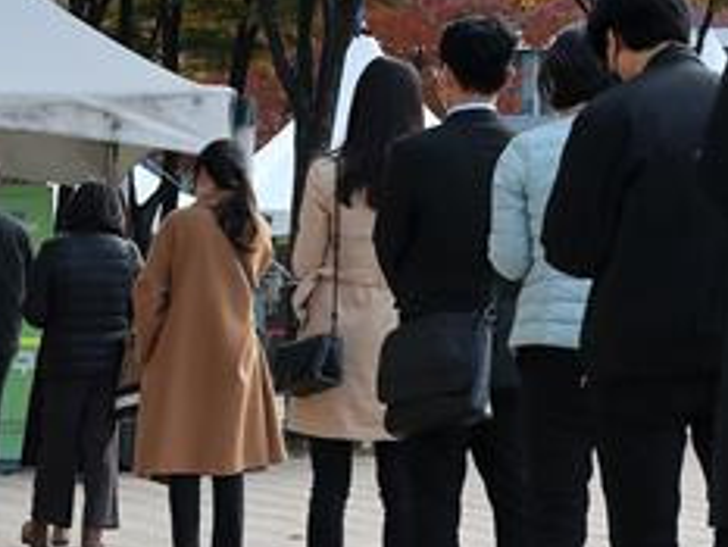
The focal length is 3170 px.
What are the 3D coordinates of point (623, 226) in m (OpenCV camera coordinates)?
(0.59, -0.11, 7.17)

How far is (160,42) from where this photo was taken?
106 feet

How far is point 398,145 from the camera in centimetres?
920

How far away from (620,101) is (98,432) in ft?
24.7

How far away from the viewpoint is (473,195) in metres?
9.07

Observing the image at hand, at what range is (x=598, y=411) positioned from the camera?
24.1 ft

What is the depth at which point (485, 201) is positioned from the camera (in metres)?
9.06

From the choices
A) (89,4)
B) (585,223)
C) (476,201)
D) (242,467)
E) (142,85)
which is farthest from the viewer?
(89,4)

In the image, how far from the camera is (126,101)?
20553mm

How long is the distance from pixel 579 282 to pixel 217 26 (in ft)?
86.1

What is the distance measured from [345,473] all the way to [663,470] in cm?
332

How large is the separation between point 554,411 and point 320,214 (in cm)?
247

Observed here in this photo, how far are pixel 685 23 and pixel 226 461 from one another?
199 inches

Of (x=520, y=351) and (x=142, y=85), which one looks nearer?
(x=520, y=351)

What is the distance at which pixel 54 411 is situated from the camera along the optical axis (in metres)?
14.4

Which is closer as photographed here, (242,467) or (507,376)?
(507,376)

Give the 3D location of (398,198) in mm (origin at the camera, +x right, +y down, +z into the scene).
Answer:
(99, -216, 9107)

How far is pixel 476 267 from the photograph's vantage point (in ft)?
29.8

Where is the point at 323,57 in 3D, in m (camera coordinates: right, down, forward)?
(-0.31, -1.64, 24.07)

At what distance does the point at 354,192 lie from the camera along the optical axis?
10.1m

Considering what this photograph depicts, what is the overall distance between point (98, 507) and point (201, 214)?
246cm

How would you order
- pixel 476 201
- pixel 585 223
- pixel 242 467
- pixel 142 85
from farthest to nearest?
pixel 142 85
pixel 242 467
pixel 476 201
pixel 585 223

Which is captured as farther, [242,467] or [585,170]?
[242,467]
